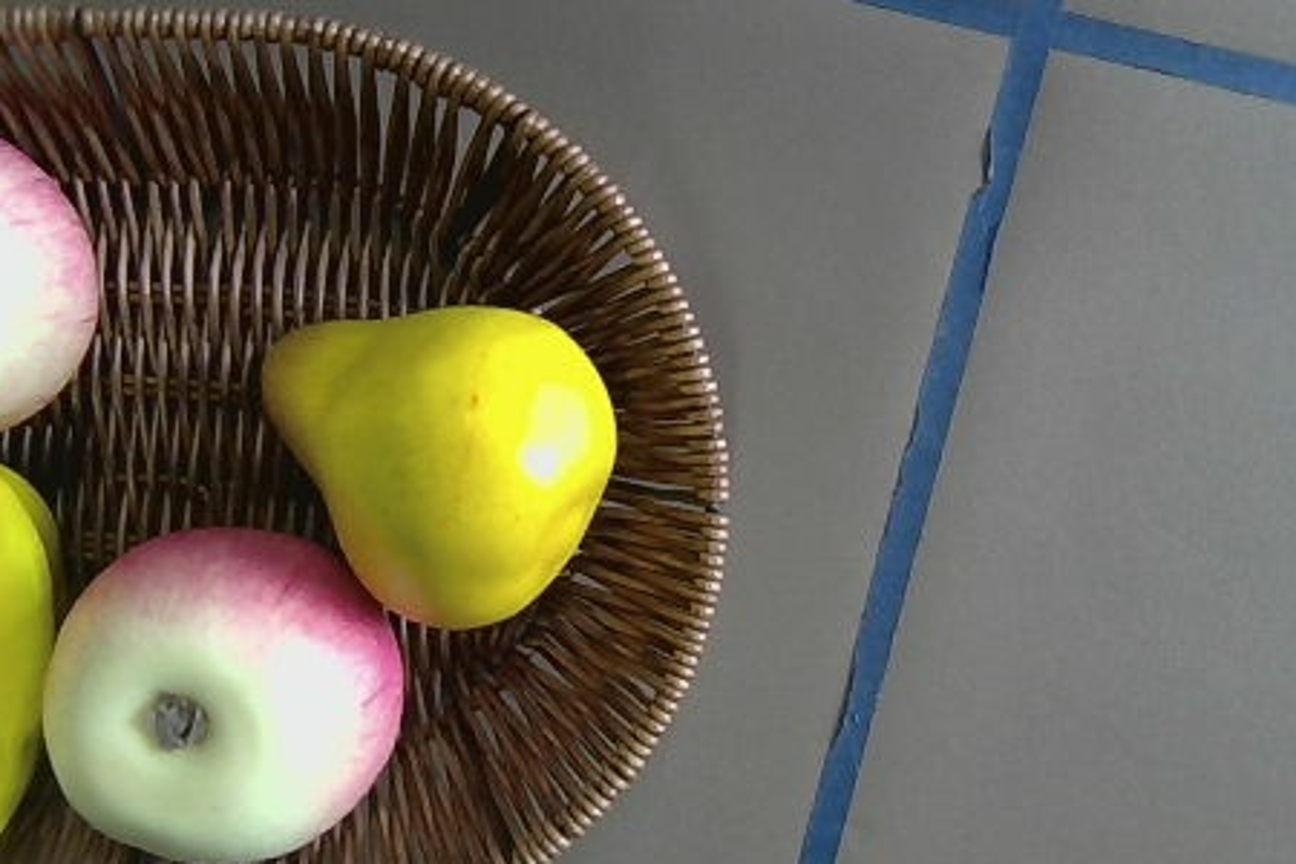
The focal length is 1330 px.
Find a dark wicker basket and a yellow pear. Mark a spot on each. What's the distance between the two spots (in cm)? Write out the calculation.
Dark wicker basket: at (272, 171), depth ≈ 34.8 cm
Yellow pear: at (453, 430), depth ≈ 28.6 cm
Difference in the image plane ≈ 8.9 cm
Depth difference = 34.8 - 28.6 = 6.2 cm
Total distance = √(difference in the image plane² + depth difference²) = √(8.9² + 6.2²) = 10.8 cm
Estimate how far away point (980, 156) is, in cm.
35.5
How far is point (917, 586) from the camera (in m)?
0.370
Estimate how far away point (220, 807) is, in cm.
29.9
